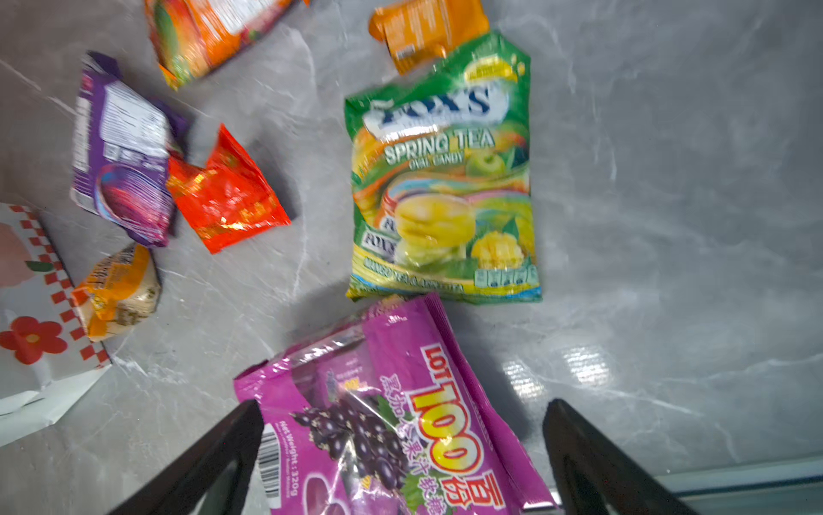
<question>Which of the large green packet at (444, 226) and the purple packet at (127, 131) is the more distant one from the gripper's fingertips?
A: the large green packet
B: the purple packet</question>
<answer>B</answer>
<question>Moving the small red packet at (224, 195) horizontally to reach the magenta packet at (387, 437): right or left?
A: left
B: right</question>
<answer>B</answer>
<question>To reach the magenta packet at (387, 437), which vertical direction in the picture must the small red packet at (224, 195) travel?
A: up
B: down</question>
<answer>B</answer>
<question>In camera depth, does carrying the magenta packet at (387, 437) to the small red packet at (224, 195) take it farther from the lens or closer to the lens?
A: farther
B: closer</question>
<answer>A</answer>
